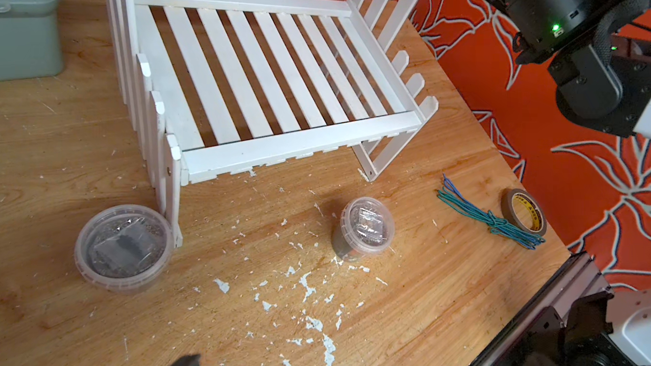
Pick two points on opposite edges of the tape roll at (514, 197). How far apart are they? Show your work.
True size ≈ 10.4 cm
Opposite edges: (505, 194), (544, 234)
Size in the image = √((544 - 505)² + (234 - 194)²) = 56 px
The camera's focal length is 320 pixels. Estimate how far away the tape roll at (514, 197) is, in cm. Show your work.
Depth = focal length × true size / size in the image = 320 × 10.4 / 56 = 59.4 cm
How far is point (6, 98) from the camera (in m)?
0.342
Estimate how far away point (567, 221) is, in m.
0.711
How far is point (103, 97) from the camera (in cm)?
38.9
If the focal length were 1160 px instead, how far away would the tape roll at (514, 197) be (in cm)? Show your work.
Depth = focal length × true size / size in the image = 1160 × 10.4 / 56 = 215.4 cm
